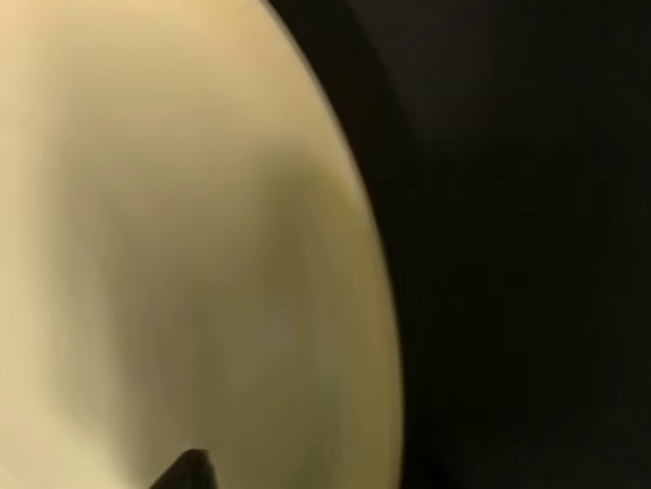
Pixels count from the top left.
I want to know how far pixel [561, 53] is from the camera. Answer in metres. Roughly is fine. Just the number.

0.09

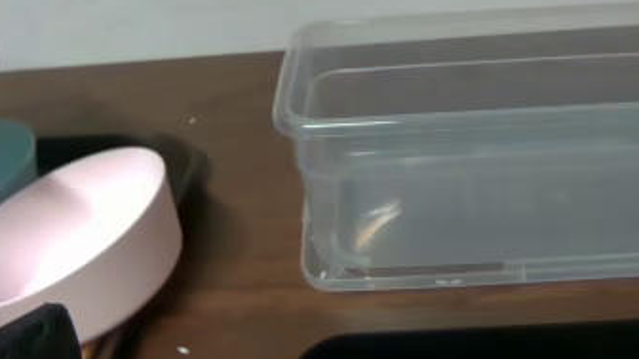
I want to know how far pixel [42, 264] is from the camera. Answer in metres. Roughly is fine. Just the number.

0.36

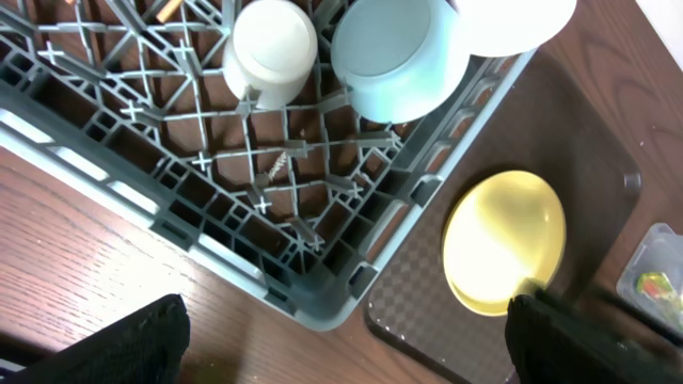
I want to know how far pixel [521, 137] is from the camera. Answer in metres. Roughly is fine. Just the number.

0.45

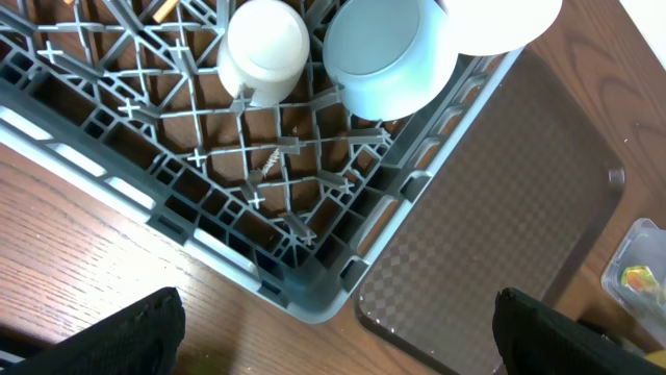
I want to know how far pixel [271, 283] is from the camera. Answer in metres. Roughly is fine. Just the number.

0.28

